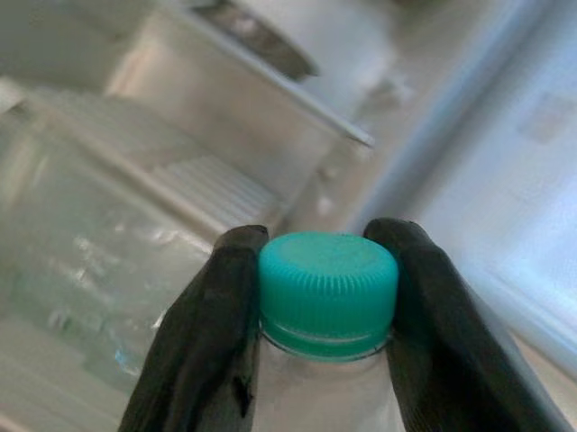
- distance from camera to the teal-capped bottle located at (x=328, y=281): 6.9 cm
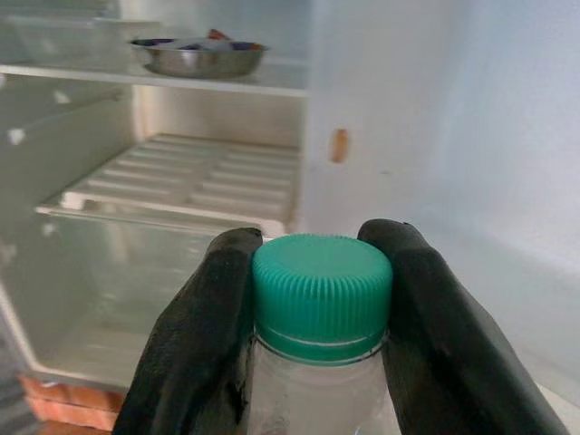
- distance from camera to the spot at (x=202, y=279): 7.0 cm
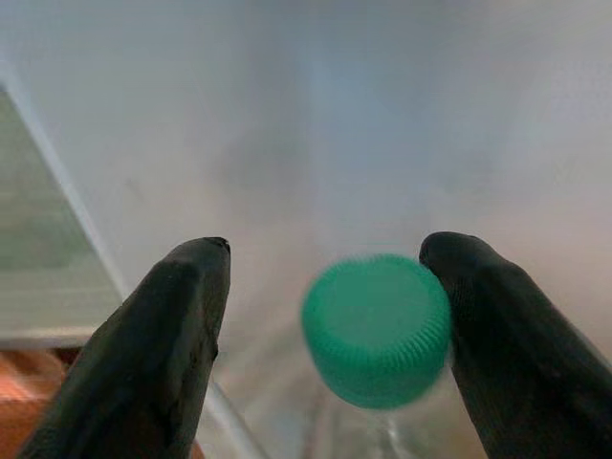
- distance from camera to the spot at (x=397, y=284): 8.2 cm
